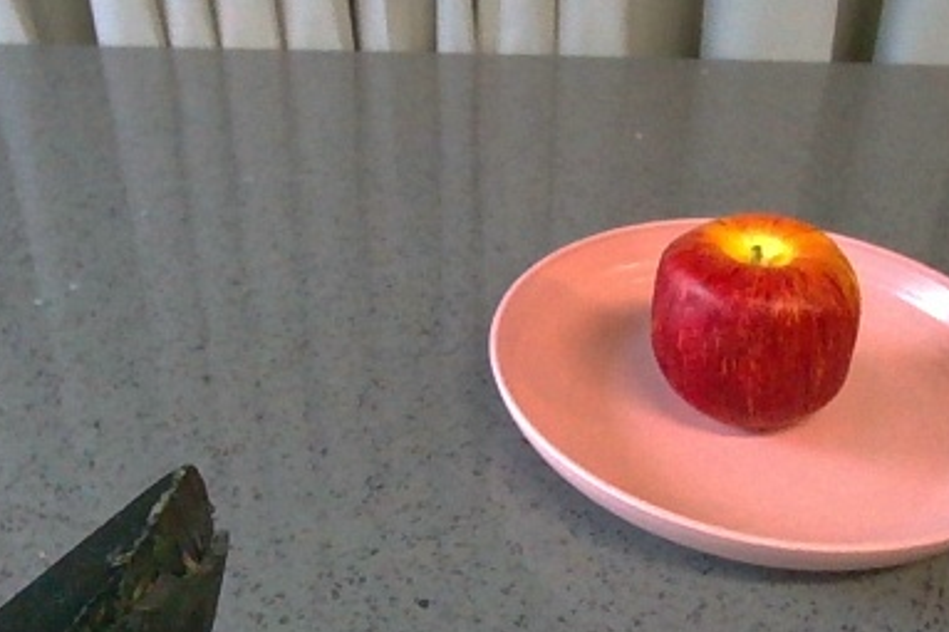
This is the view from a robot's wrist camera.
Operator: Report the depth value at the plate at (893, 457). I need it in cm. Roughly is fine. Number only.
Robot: 33
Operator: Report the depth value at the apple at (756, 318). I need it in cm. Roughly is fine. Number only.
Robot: 30
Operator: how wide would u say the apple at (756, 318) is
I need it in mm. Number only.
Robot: 66
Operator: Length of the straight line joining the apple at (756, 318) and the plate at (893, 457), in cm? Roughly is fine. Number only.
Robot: 7
